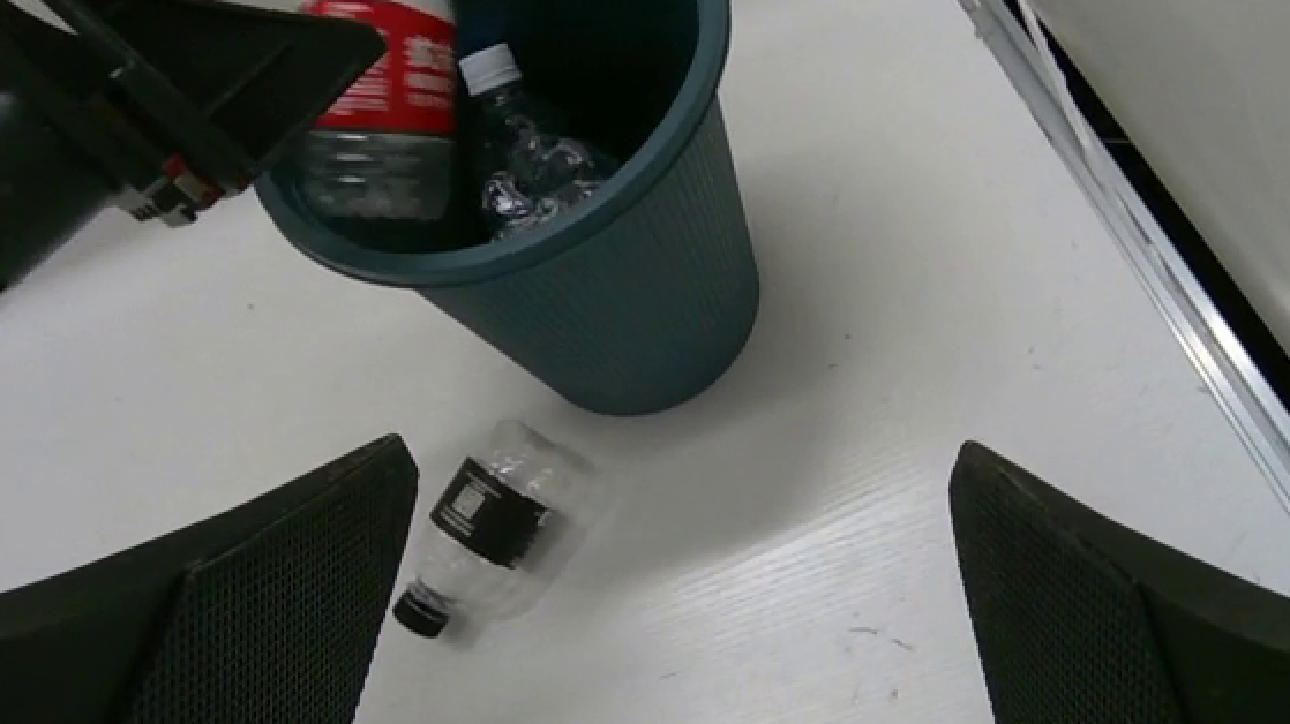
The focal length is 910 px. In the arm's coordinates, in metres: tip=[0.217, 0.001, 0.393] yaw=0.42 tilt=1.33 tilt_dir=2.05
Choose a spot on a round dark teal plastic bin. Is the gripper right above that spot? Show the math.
Round dark teal plastic bin: at (626, 300)
Where the gripper would land: (875, 680)
Gap right in the image ≈ -0.093 m
Gap up in the image ≈ 0.158 m
Image right, in the arm's axes = (cos(yaw), sin(yaw)) = (cos(0.42), sin(0.42)) = (0.913, 0.408)
Image up, in the arm's axes = (-sin(yaw), cos(yaw)) = (-0.408, 0.913)
Move = gap right × image right + gap up × image up = -0.093 × (0.913, 0.408) + 0.158 × (-0.408, 0.913) = (-0.149, 0.106) m
Target = tip + move = (0.217, 0.001) + (-0.149, 0.106) = (0.068, 0.107) m
Length of the move = √((-0.149)² + 0.106²) = 0.183 m
Lined up (within 0.02 m)? 0.183 ≥ 0.02, so no
